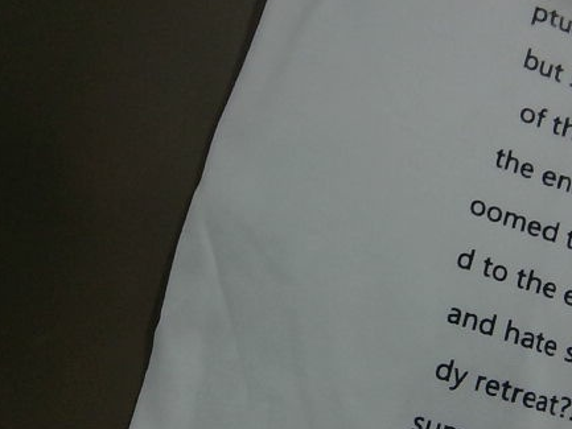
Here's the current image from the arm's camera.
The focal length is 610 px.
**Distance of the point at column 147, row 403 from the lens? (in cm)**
Roughly 20.1 centimeters.

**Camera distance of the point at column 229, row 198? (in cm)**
That's 20.8 centimeters.

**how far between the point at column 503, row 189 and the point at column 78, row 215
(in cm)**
~14.6 centimeters

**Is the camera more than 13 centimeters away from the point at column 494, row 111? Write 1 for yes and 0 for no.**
1

